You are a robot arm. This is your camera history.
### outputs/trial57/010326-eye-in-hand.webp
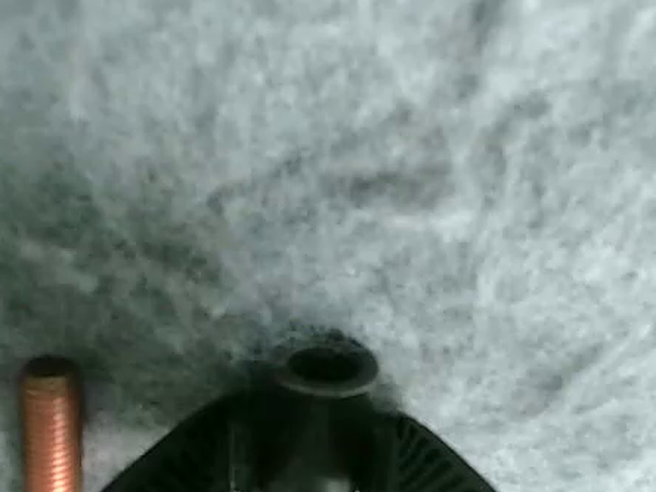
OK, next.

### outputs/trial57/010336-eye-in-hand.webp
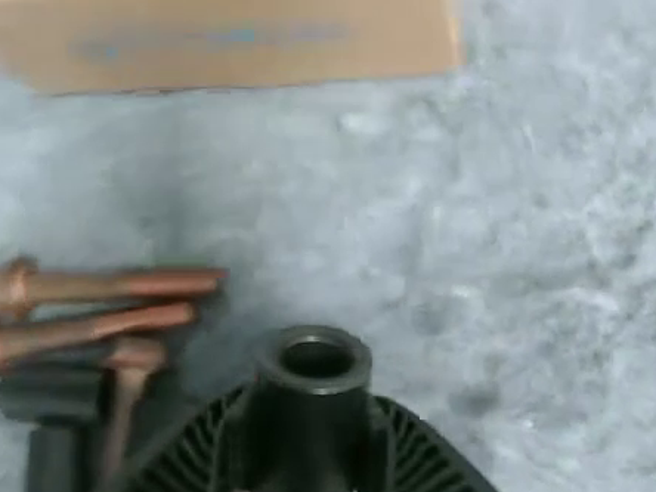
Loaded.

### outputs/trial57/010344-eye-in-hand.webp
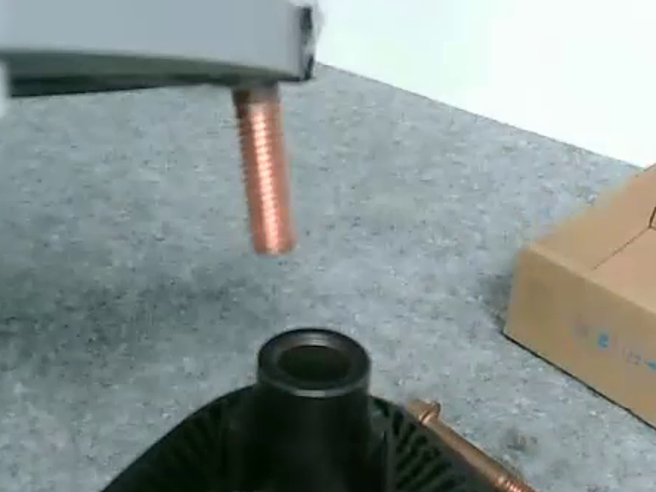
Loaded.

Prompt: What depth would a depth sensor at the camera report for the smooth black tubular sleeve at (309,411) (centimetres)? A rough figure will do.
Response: 10

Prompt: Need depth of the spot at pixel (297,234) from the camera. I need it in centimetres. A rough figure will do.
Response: 38

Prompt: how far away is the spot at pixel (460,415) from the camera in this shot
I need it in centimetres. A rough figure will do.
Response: 27

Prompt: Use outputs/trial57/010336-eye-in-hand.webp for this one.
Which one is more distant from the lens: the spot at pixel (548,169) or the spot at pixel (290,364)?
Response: spot at pixel (548,169)

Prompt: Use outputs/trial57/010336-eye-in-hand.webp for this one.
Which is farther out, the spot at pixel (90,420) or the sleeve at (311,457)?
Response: spot at pixel (90,420)

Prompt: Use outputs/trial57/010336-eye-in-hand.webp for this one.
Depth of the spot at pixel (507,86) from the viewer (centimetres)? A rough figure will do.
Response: 20

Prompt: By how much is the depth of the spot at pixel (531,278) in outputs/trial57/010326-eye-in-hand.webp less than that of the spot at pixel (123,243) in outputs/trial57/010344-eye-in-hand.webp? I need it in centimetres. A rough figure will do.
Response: 28

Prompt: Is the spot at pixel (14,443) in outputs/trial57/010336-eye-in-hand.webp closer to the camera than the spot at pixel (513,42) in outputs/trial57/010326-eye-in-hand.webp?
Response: no

